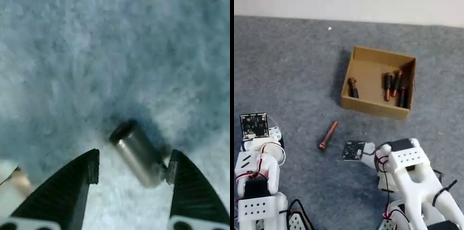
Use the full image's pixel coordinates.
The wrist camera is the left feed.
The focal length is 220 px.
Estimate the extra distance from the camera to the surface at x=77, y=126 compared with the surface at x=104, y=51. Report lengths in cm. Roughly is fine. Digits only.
2
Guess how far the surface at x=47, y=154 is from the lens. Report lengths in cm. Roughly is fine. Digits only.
14
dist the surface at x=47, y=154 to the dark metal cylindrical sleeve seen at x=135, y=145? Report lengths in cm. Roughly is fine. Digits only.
6
